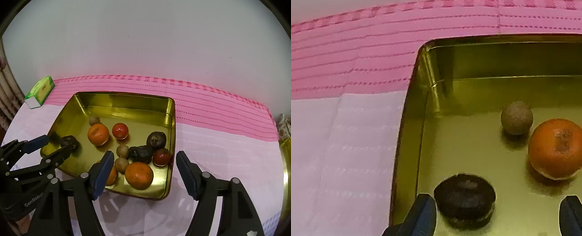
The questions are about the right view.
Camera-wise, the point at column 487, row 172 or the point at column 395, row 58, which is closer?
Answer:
the point at column 487, row 172
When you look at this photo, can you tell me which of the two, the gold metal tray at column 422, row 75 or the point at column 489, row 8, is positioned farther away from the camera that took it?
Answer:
the point at column 489, row 8
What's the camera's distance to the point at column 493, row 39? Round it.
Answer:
about 21cm
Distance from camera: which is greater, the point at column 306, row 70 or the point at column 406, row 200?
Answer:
the point at column 306, row 70
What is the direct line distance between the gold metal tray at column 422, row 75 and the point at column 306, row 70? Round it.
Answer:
about 18cm
